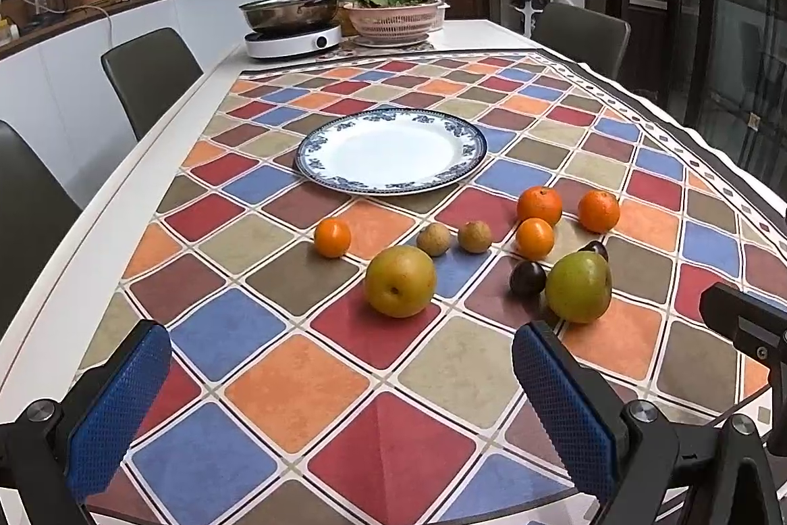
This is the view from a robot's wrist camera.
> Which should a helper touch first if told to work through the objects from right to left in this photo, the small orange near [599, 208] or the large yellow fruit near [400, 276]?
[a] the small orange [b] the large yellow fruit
[a]
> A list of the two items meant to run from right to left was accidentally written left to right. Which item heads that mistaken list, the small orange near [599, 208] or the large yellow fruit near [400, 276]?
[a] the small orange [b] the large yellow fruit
[b]
